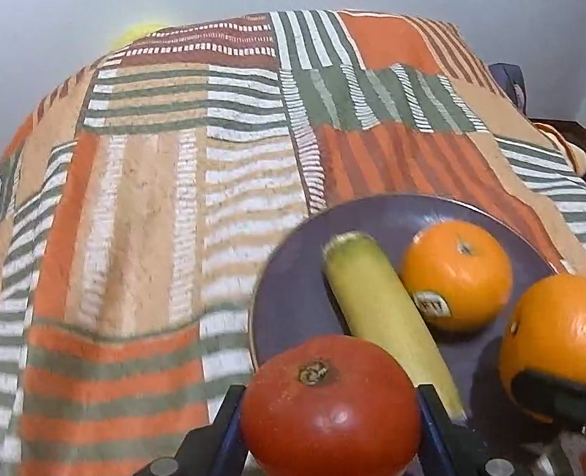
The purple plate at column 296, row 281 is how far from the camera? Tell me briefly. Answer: Roughly 22 cm.
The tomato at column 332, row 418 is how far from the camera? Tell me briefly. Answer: Roughly 8 cm.
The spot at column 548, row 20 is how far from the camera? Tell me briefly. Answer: Roughly 125 cm.
